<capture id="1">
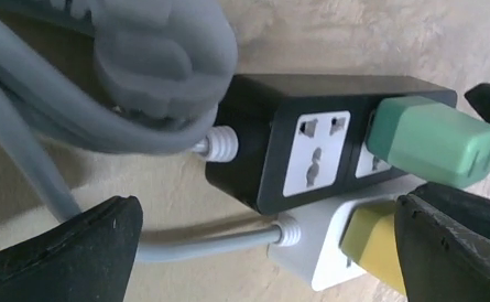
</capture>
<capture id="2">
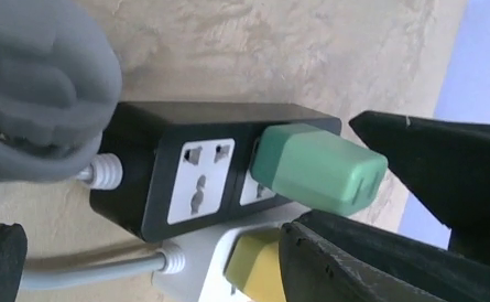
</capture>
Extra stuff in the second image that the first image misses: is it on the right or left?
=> Right
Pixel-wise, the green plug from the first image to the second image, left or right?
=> Left
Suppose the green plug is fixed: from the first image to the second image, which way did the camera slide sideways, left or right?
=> Right
